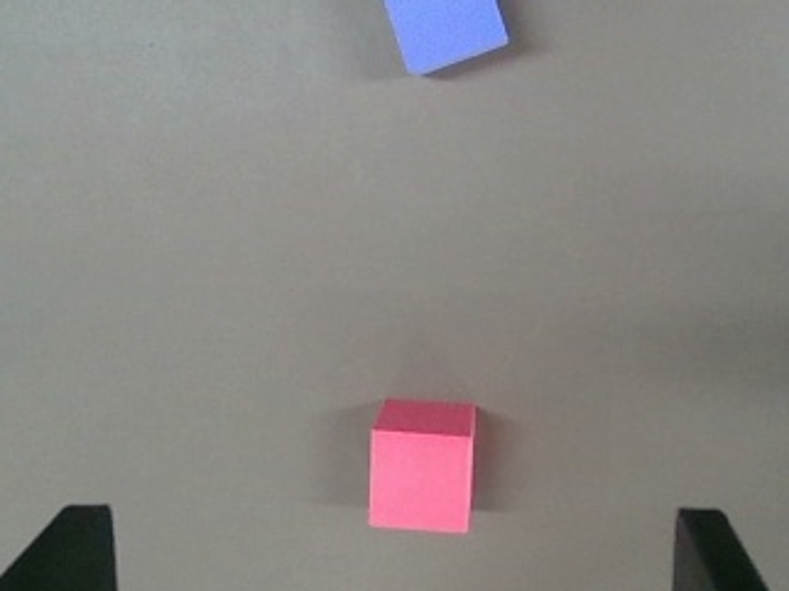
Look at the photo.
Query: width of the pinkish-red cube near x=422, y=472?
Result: About 2.5 in
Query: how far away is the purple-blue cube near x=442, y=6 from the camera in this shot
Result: About 21.2 in
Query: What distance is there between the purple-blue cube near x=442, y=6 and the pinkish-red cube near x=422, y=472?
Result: About 10.9 in
